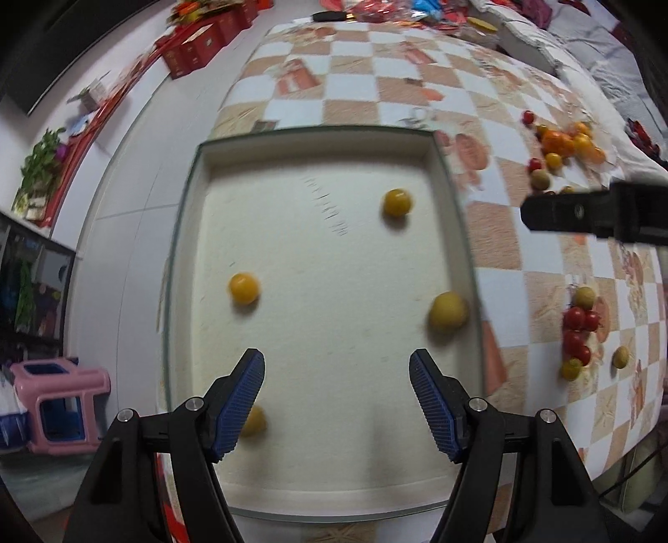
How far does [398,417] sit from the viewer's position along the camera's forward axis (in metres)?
0.162

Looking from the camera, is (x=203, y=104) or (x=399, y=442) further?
(x=203, y=104)

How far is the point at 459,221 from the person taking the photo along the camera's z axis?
0.554ft

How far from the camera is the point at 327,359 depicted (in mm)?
171

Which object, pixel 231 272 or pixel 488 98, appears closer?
pixel 231 272

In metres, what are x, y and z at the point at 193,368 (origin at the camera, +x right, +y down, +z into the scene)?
(-0.110, 0.064, 0.169)

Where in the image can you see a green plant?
[39, 163]

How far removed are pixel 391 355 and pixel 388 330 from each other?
1.8 cm

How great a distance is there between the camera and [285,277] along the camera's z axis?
0.184 m

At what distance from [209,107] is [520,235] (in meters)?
1.495

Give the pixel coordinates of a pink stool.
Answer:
(58, 405)

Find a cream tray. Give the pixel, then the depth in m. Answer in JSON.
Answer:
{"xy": [451, 200], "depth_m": 0.175}

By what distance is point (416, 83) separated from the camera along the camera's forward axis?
0.249 meters

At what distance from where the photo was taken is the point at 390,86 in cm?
24.7

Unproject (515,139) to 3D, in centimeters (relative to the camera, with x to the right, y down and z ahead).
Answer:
(22.4, -18.3, 22.7)

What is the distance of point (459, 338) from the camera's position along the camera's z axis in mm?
173

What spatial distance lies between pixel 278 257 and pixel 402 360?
11.7cm

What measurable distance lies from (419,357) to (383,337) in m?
0.068

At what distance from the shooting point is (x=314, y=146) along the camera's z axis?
20.1cm
